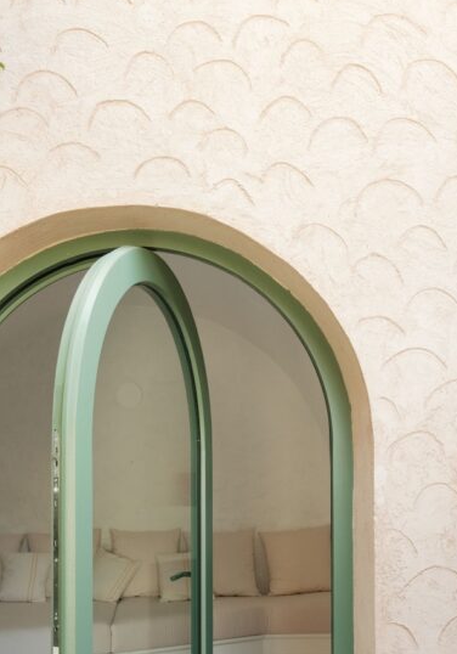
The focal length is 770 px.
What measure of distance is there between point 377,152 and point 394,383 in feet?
1.80

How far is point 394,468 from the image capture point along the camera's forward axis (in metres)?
1.84

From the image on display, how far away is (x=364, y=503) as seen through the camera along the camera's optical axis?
6.25ft

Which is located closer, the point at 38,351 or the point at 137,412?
the point at 137,412

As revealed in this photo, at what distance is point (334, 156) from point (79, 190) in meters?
0.61

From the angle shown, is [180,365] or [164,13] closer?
[164,13]

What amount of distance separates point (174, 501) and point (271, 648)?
2.54 meters

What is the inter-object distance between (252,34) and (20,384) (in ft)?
11.3

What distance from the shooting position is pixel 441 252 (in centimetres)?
193

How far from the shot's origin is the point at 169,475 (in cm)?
212

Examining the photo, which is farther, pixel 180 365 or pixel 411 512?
pixel 180 365

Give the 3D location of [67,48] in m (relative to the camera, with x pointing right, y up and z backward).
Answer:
(-0.39, 0.65, -1.88)

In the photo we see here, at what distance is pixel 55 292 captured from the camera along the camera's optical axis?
4.15 m

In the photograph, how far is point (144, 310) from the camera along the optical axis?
6.66 feet

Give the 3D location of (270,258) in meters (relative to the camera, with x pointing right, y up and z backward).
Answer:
(0.10, 0.16, -1.92)

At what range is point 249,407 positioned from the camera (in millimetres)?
5141

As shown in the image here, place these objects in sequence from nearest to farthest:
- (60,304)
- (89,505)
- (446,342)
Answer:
(89,505) → (446,342) → (60,304)

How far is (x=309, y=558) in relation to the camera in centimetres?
474

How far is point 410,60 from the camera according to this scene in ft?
6.48

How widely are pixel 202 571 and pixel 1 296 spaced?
39.0 inches

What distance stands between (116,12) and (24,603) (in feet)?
10.3

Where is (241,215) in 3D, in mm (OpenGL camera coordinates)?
(25, 256, -1882)

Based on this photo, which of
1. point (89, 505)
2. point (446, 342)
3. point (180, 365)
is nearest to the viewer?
point (89, 505)
